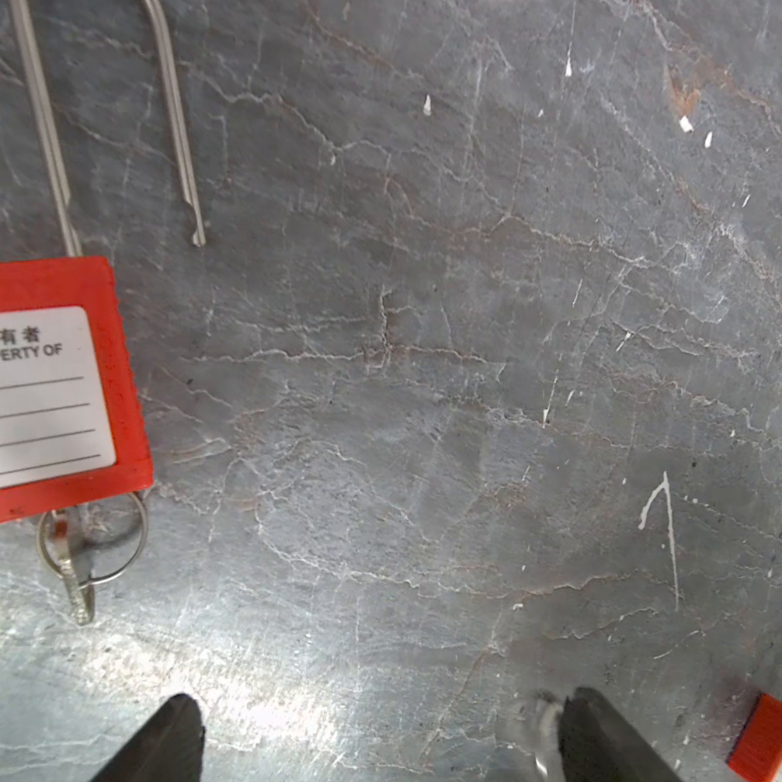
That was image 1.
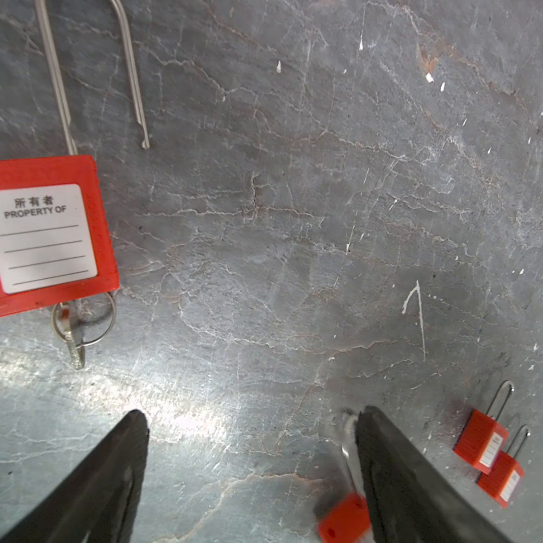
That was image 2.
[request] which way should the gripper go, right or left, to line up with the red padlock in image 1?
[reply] right
